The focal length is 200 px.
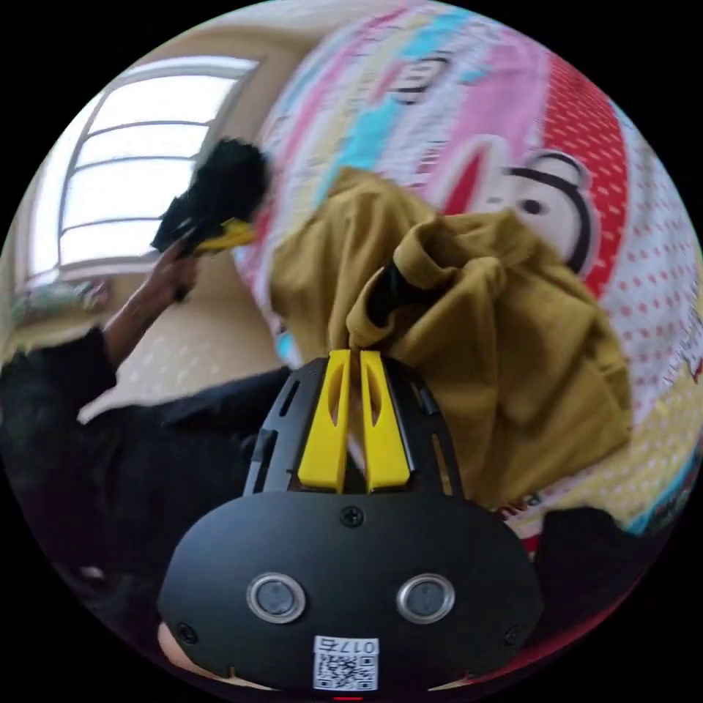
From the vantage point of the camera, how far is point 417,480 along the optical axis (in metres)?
0.059

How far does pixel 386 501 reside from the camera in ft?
0.156

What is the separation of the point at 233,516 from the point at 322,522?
0.084ft

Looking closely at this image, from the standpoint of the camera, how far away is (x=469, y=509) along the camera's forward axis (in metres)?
0.043

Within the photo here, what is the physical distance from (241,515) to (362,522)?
3.3 centimetres

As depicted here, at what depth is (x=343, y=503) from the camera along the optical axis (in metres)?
0.047

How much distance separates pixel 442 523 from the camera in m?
0.041

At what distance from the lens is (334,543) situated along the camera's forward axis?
0.039 meters

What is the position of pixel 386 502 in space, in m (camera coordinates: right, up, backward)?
(0.010, -0.039, -0.047)

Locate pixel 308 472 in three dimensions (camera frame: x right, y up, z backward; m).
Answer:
(-0.013, -0.038, -0.061)

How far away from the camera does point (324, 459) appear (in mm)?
65

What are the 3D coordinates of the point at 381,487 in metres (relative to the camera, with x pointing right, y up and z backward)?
(0.011, -0.042, -0.059)

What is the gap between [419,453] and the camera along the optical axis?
66 millimetres

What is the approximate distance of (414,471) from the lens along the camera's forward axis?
6.1 centimetres

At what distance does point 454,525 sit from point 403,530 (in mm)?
15
